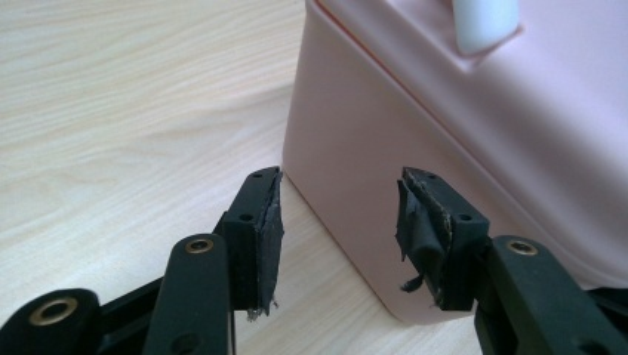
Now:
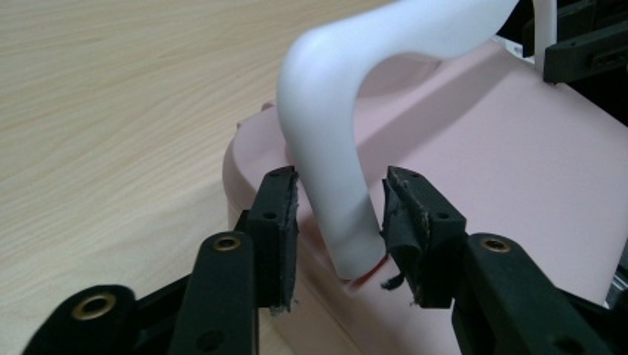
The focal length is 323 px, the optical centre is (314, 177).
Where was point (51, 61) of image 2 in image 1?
out of view
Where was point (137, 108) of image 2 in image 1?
[194, 16]
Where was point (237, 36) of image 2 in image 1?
out of view
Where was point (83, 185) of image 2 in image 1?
[138, 75]
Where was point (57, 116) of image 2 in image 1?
[117, 13]
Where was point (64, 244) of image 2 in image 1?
[116, 124]
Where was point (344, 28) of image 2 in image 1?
out of view
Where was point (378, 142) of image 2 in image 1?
out of view
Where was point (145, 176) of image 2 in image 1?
[200, 76]
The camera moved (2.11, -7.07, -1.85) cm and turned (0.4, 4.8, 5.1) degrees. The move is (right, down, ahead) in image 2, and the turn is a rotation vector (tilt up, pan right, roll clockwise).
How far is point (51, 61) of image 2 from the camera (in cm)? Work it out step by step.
In image 1: out of view, so can't triangulate
Depth ~ 31.9 cm
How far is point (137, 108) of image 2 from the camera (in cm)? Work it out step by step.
In image 1: (194, 16)
Lens distortion: small
Without the rotation = (194, 16) rotated by (-0.4, -4.8, -5.1) degrees = (148, 26)
Disparity in y = 26 - 108 = -82 px
Pixels from centre = 26 - 177 = -151 px
Depth = (focal length * move down - pixels from centre * move ahead) / disparity = (323 * (-7.07) - (-151) * (-1.85)) / (-82) = (-2283.61 - 279.35) / (-82) = -2562.96 / (-82) = 31.3 cm
